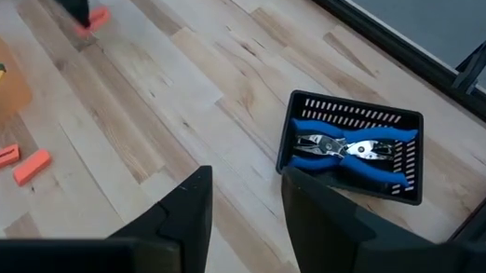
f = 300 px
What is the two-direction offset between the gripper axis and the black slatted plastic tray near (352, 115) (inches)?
Move the gripper 6.0 inches right and 2.4 inches down.
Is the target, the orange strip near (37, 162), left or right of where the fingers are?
For the orange strip near (37, 162), it's left.
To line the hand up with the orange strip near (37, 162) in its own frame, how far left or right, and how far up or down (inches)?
The alignment correction needed for the orange strip near (37, 162) in the gripper's own frame is 10.6 inches left and 5.6 inches down.
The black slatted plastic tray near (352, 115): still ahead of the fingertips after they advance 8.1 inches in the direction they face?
yes
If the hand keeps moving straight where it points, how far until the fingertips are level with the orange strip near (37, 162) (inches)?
Something like 11.3 inches.
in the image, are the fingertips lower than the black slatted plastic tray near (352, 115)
Yes.
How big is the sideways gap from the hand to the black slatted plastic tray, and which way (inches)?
Around 6.0 inches right.
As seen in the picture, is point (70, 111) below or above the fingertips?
Point (70, 111) appears above the fingertips in the picture.
